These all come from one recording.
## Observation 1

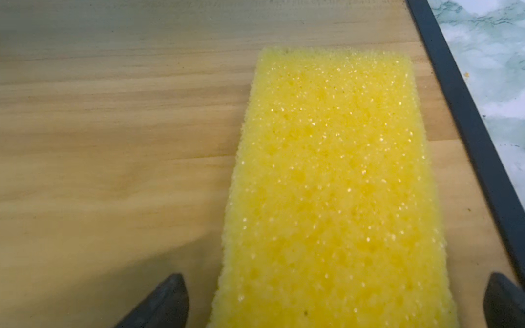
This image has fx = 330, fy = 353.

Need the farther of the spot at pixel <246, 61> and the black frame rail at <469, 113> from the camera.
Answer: The spot at pixel <246, 61> is farther.
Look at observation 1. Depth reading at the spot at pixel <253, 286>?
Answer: About 10.0 cm from the camera.
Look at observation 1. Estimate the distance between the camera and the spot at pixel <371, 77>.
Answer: Around 12.8 cm.
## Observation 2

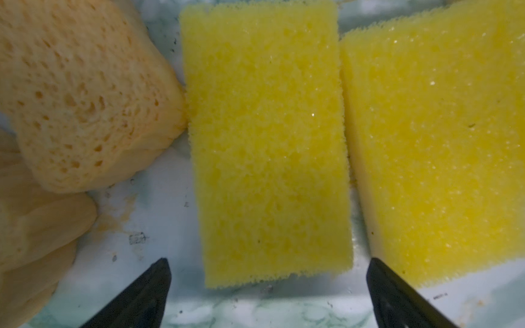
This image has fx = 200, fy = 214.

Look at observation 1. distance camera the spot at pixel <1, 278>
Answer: The camera is 13.6 cm from the spot at pixel <1, 278>.
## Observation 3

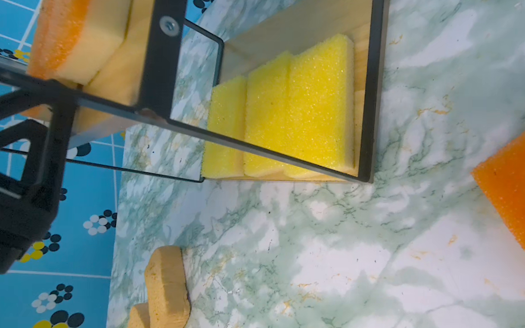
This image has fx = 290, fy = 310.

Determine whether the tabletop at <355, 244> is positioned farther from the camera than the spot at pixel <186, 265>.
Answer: Nope.
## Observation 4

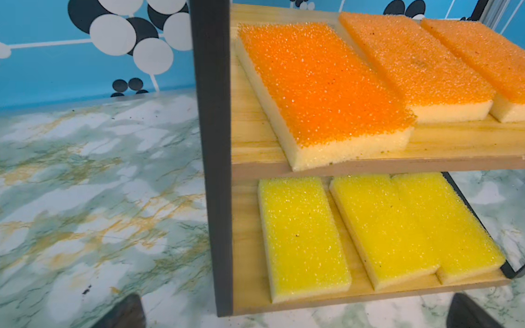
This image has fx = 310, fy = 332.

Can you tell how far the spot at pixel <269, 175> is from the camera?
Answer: That's 16.0 cm.
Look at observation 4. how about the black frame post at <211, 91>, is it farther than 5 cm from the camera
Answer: Yep.
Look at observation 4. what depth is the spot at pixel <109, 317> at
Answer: The depth is 8.9 cm.
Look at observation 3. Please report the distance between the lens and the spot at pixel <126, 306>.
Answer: The spot at pixel <126, 306> sits about 63.3 cm away.
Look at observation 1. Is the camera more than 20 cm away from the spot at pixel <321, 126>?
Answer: Nope.
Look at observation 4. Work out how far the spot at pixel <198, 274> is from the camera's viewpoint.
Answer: Close to 30.2 cm.
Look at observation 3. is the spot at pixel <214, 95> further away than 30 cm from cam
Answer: Yep.
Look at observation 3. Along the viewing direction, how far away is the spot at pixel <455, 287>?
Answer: 16.2 cm or so.
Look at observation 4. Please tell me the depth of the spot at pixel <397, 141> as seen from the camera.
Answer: It's about 16.1 cm away.
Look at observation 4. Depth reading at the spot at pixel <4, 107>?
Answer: Roughly 45.8 cm from the viewpoint.
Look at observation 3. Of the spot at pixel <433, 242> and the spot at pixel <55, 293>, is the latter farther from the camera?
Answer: Yep.
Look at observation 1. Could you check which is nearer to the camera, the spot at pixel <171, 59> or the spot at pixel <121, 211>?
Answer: That would be the spot at pixel <121, 211>.
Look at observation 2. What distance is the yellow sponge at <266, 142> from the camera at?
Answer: 8.9 cm or so.
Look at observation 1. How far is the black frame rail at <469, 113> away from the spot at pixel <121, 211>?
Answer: That's roughly 14.8 cm.
